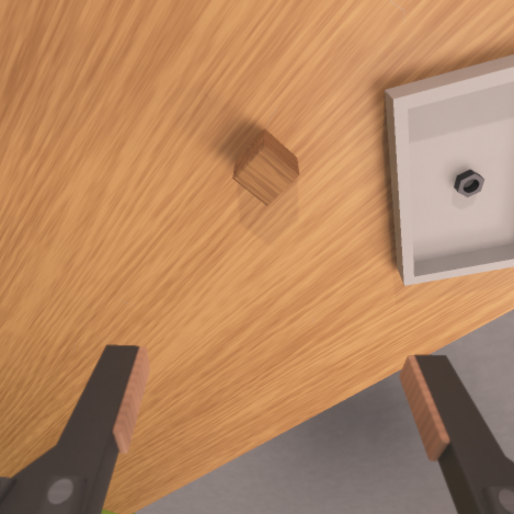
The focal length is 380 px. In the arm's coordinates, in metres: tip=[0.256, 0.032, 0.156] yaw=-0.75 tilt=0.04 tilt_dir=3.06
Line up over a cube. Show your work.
Cube: pixel (265, 168)
Going straight down, the gripper lands at: (274, 182)
Error right in the picture: about -0.005 m
Error up in the picture: about 0.008 m
Picture right, in the arm's axes = (cos(yaw), sin(yaw)) = (cos(-0.75), sin(-0.75)) = (0.732, -0.682)
Picture up, in the arm's axes = (-sin(yaw), cos(yaw)) = (0.682, 0.732)
Move = error right * picture right + error up * picture up = -0.005 * (0.732, -0.682) + 0.008 * (0.682, 0.732) = (0.002, 0.009) m
New position = tip + move = (0.256, 0.032) + (0.002, 0.009) = (0.258, 0.041) m
Distance to move = sqrt(0.002^2 + 0.009^2) = 0.009 m
Lined up to begin with (within 0.02 m)? 0.009 < 0.02, so yes
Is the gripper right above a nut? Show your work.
Nut: pixel (471, 187)
Going straight down, the gripper lands at: (274, 182)
Error right in the picture: about 0.115 m
Error up in the picture: about -0.006 m
Picture right, in the arm's axes = (cos(yaw), sin(yaw)) = (cos(-0.75), sin(-0.75)) = (0.732, -0.682)
Picture up, in the arm's axes = (-sin(yaw), cos(yaw)) = (0.682, 0.732)
Move = error right * picture right + error up * picture up = 0.115 * (0.732, -0.682) + (-0.006) * (0.682, 0.732) = (0.080, -0.083) m
New position = tip + move = (0.256, 0.032) + (0.080, -0.083) = (0.336, -0.051) m
Distance to move = sqrt(0.080^2 + (-0.083)^2) = 0.115 m
Lined up (within 0.02 m)? 0.115 >= 0.02, so no
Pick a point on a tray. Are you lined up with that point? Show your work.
Tray: pixel (489, 145)
Going straight down, the gripper lands at: (274, 182)
Error right in the picture: about 0.117 m
Error up in the picture: about 0.019 m
Picture right, in the arm's axes = (cos(yaw), sin(yaw)) = (cos(-0.75), sin(-0.75)) = (0.732, -0.682)
Picture up, in the arm's axes = (-sin(yaw), cos(yaw)) = (0.682, 0.732)
Move = error right * picture right + error up * picture up = 0.117 * (0.732, -0.682) + 0.019 * (0.682, 0.732) = (0.099, -0.066) m
New position = tip + move = (0.256, 0.032) + (0.099, -0.066) = (0.355, -0.034) m
Distance to move = sqrt(0.099^2 + (-0.066)^2) = 0.119 m
Lined up (within 0.02 m)? 0.119 >= 0.02, so no
